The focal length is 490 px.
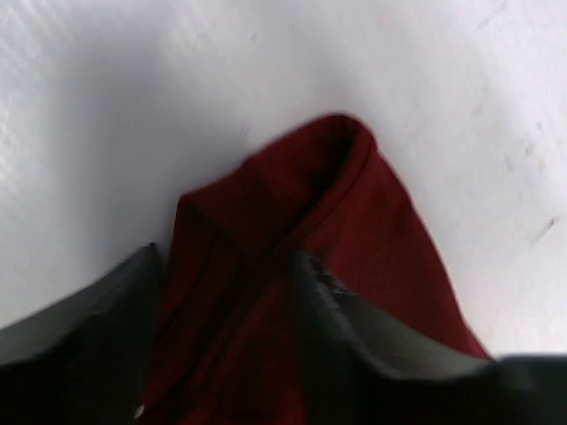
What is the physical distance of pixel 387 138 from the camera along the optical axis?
0.532 feet

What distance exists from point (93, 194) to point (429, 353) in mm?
100

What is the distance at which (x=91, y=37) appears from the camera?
123 millimetres

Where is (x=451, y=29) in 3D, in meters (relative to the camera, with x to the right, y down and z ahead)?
(0.052, -0.057, 0.156)

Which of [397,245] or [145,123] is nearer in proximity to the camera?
[145,123]

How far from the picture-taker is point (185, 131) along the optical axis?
139mm

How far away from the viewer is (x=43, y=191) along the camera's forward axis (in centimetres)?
13.2

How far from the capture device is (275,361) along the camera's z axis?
0.542 feet

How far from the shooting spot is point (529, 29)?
0.166 m

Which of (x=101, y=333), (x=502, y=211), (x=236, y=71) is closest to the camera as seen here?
(x=101, y=333)

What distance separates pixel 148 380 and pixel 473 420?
0.134 m

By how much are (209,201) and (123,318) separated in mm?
50

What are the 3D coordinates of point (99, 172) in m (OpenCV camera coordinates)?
(-0.052, -0.011, 0.135)

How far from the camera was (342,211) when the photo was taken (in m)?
0.155

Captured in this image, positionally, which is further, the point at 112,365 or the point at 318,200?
the point at 318,200

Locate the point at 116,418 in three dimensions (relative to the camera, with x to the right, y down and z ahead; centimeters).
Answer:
(-3.5, 4.3, 10.2)

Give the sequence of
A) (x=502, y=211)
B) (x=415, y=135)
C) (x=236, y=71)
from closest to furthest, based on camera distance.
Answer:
(x=236, y=71)
(x=415, y=135)
(x=502, y=211)

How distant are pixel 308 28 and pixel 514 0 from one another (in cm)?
7.1

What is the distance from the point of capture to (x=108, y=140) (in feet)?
0.437

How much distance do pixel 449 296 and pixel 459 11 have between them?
0.095m

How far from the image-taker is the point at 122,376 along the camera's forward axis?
105 millimetres

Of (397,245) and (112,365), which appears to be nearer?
(112,365)

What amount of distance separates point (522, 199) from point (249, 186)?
108mm
